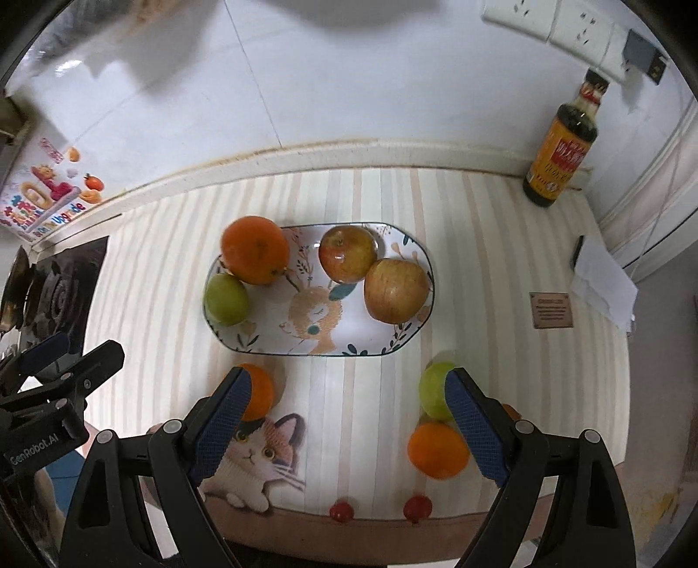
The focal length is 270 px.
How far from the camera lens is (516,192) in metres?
0.340

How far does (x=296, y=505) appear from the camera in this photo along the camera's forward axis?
0.782ft

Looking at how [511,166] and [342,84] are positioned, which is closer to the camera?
[342,84]

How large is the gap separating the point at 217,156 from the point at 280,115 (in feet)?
0.446

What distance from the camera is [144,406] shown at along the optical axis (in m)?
0.292

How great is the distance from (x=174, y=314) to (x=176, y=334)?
3.0 centimetres

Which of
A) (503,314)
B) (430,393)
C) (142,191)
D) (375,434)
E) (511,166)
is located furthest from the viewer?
(142,191)

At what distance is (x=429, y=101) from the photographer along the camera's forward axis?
265 mm

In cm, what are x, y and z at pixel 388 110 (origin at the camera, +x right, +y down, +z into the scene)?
(5.3, -24.3, 28.8)

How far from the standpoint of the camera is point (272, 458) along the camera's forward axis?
0.854ft

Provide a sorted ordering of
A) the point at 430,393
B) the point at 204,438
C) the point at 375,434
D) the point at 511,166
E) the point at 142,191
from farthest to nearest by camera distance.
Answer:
the point at 142,191
the point at 511,166
the point at 375,434
the point at 430,393
the point at 204,438

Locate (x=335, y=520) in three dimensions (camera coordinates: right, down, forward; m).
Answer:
(-0.013, 0.240, 0.216)

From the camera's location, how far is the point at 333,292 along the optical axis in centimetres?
30.9

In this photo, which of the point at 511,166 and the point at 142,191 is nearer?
the point at 511,166

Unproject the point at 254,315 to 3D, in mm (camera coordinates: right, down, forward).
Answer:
(-112, 22, 311)

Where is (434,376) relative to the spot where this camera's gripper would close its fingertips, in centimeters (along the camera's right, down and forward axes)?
(8.1, 3.9, 10.8)

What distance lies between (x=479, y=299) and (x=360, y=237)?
161 millimetres

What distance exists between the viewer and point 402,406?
0.268m

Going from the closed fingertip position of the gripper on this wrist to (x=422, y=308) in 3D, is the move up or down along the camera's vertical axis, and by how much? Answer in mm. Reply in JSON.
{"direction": "up", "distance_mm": 24}

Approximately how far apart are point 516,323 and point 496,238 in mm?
117

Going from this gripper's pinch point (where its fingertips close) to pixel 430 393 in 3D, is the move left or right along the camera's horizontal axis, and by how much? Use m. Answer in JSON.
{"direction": "right", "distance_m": 0.076}

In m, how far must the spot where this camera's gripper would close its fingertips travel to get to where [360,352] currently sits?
0.138

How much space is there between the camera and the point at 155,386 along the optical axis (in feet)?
0.988

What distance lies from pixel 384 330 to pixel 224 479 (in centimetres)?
27.4

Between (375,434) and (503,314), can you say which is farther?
(503,314)

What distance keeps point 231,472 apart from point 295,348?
0.604 ft

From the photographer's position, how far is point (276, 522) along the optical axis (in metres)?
0.231
